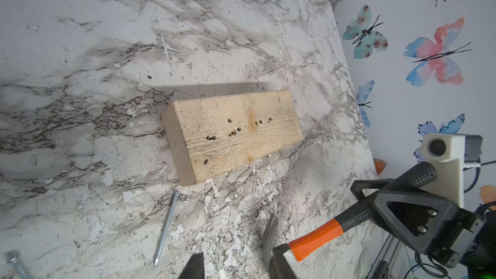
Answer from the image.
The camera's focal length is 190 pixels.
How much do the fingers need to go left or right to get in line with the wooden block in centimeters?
left 1.0 centimetres
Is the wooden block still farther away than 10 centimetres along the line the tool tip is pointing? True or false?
true
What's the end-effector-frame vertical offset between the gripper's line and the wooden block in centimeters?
up 1.0 centimetres
